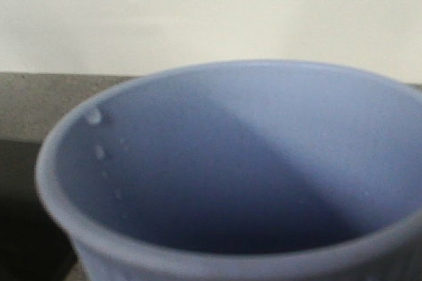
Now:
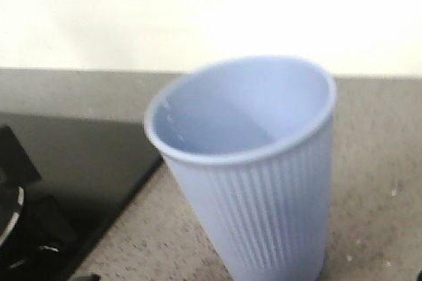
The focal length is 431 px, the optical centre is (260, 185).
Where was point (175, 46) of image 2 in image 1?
[131, 46]
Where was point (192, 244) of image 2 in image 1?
out of view
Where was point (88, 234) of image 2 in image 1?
out of view
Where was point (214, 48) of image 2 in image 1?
[176, 48]
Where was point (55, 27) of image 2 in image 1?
out of view
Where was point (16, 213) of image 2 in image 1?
out of view
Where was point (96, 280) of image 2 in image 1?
on the gripper
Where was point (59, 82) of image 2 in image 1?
out of view
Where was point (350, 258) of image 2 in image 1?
out of view
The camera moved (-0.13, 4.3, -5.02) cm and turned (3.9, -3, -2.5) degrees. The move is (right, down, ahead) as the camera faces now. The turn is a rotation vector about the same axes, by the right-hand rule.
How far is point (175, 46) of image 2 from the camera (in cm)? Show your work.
Same point in image 1: (131, 46)
Lens distortion: small
Corrected for the turn = (131, 46) rotated by (-3.9, 3, 2.5) degrees = (163, 75)
Parallax in y = 75 - 46 = 29 px
Pixels from centre = 75 - 185 = -110 px
Depth = (focal length * move down - pixels from centre * move ahead) / parallax = (431 * 4.3 - (-110) * (-5.02)) / 29 = (1853.3 - 552.2) / 29 = 1301.1 / 29 = 44.9 cm
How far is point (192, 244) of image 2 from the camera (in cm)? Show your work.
Same point in image 1: out of view, so can't triangulate
Depth by eye ≈ 27.7 cm
